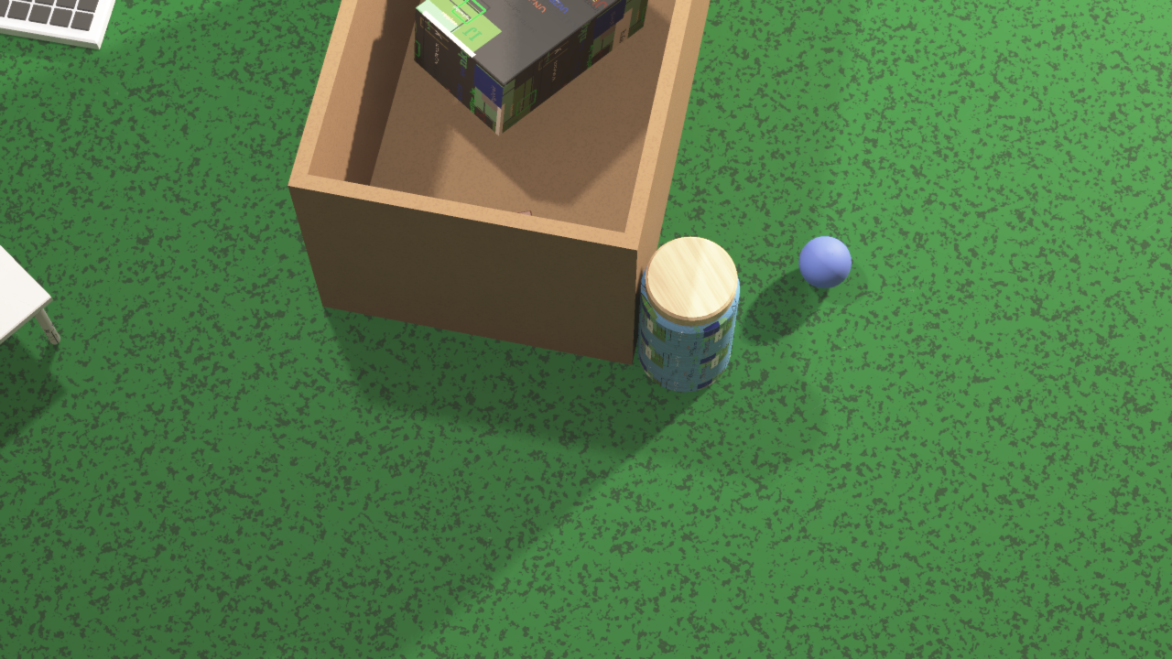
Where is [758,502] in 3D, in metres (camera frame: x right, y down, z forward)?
(0.137, 0.138, 1.697)

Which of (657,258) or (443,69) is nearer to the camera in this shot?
(657,258)

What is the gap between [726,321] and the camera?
162.5 centimetres

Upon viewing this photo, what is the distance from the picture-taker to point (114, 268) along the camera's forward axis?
5.837ft

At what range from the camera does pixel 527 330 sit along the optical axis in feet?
5.65

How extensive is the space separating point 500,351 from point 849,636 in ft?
1.19

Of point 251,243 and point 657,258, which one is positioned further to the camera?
point 251,243

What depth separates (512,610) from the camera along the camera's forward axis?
1664mm

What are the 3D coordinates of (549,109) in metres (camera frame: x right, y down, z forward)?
(-0.031, -0.189, 1.833)

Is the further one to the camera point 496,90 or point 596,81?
point 596,81

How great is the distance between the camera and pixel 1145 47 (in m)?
1.86

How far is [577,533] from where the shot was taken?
168.8 cm

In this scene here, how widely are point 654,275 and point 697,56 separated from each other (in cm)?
30.4

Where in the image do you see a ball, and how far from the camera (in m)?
(825,262), 1.735 m

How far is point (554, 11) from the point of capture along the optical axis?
1712 mm

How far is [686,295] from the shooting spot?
63.29 inches

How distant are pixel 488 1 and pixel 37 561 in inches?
22.37

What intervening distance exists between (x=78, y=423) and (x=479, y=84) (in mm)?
423
